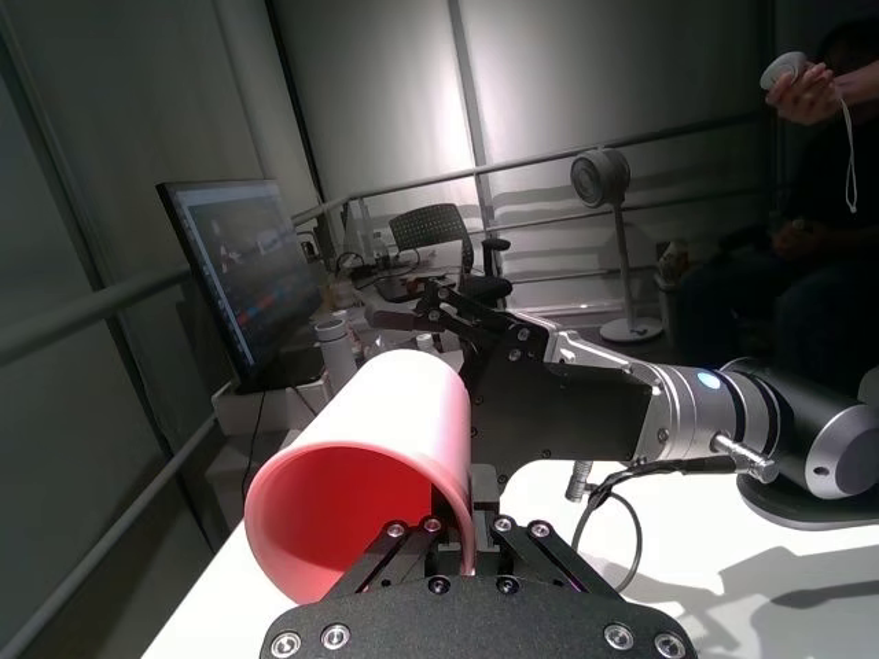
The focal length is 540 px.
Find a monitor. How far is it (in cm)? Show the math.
Pixel: (239, 240)
Endpoints: (215, 183), (283, 340)
Size in the image = √((283 - 215)² + (340 - 183)²) = 171 px
True size ≈ 34.7 cm
Distance = focal length · true size / size in the image = 540 · 34.7 / 171 = 109.6 cm
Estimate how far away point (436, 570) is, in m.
0.129
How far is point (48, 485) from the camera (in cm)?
96.9
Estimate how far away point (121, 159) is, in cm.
136.5
